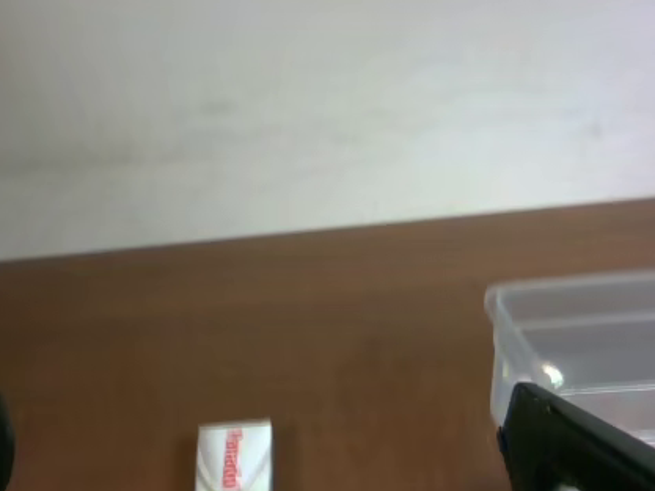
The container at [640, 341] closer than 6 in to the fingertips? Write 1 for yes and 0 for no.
0
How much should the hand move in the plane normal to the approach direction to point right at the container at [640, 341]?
right 10.8 in; down 6.3 in
